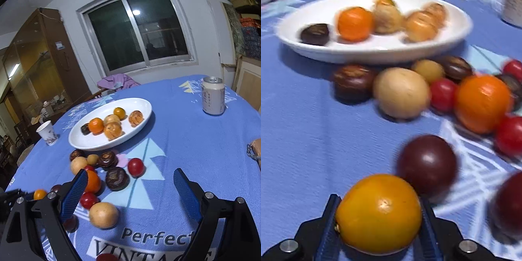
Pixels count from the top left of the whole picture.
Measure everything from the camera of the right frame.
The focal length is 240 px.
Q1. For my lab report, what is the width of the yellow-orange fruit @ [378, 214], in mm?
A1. Approximately 36 mm

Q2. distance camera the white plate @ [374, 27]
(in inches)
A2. Approximately 11.0 in

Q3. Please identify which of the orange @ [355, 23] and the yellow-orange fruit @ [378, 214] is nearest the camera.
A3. The yellow-orange fruit

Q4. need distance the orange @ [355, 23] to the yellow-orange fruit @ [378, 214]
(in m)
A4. Approximately 0.232 m

